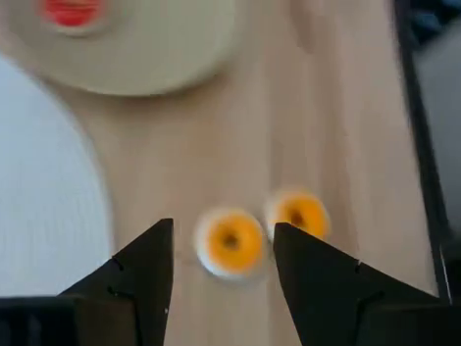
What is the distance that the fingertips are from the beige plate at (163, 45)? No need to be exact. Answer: 214 millimeters
